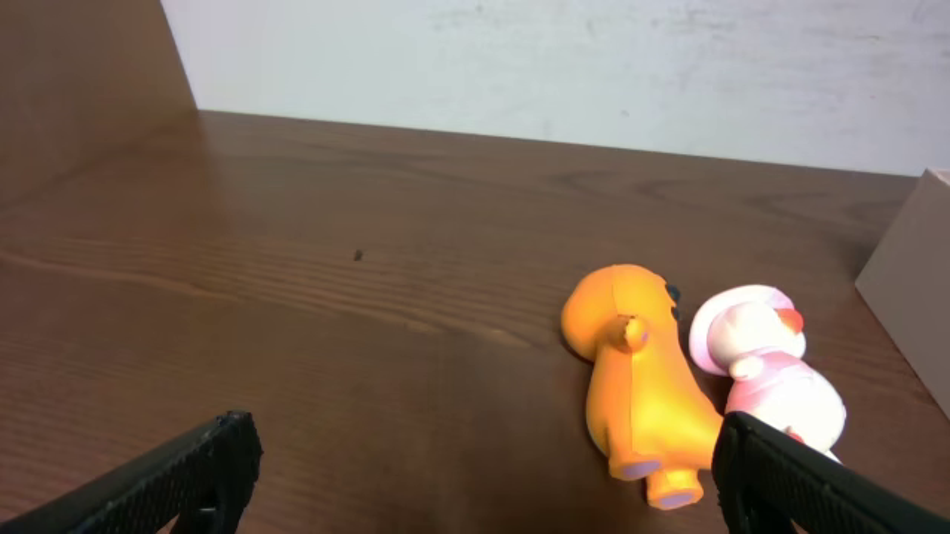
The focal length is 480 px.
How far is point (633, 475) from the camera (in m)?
0.227
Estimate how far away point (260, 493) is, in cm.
24.2
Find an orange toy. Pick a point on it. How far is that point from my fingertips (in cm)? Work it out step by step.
Where the fingertips would meet: pixel (474, 438), depth ~ 9.5 cm
Orange toy: pixel (655, 422), depth ~ 22.3 cm
Forward = object depth - fingertip depth = 22.3 - 9.5 = 12.8 cm
Right of the fingertips ~ 8.3 cm
Down from the fingertips ~ 3.8 cm
Straight-line distance = sqrt(forward**2 + right**2 + down**2) = sqrt(12.8**2 + 8.3**2 + 3.8**2) = 15.7 cm
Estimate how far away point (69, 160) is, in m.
0.519
